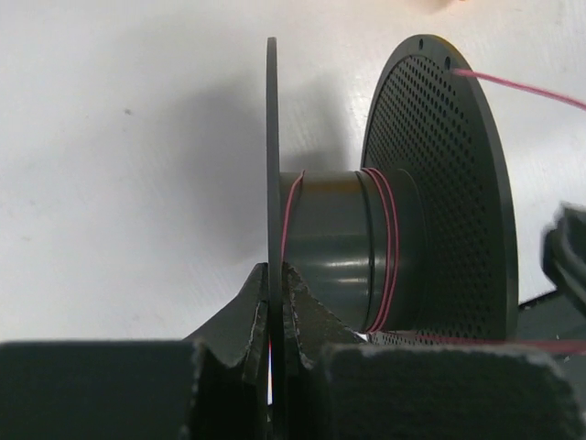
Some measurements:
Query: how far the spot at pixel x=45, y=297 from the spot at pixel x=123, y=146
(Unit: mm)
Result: 143
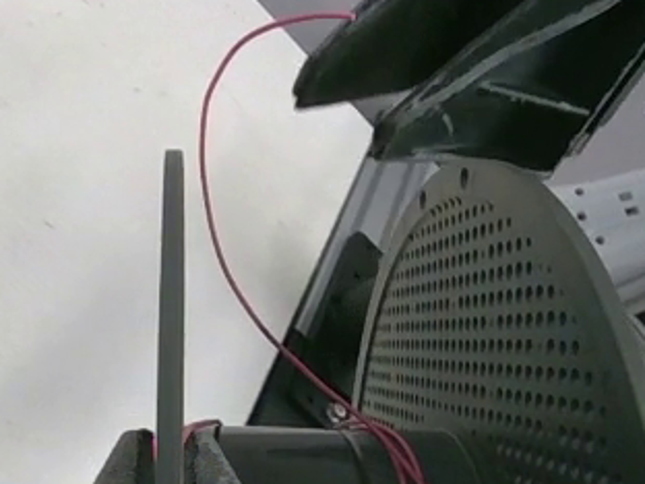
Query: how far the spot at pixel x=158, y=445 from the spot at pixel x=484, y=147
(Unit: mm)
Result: 194
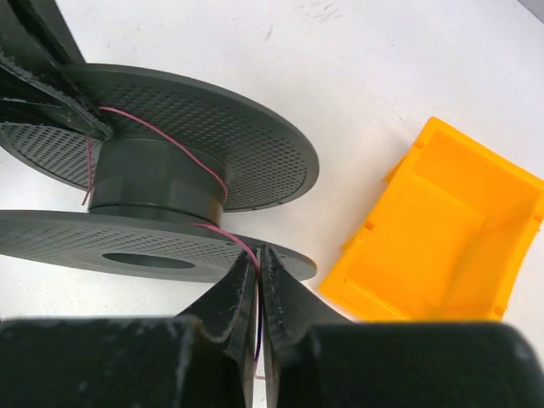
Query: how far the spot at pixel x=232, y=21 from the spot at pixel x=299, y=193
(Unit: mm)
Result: 290
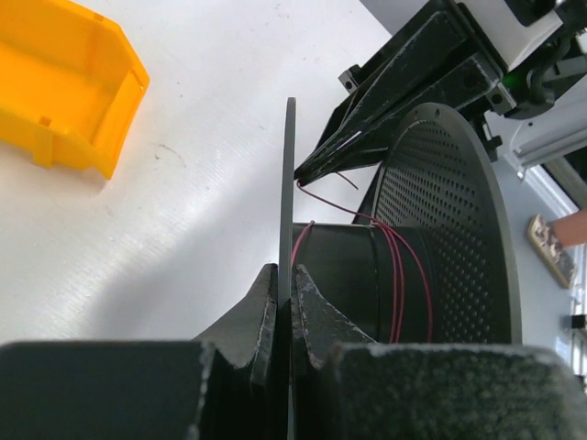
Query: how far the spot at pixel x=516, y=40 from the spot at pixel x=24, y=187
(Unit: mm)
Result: 381
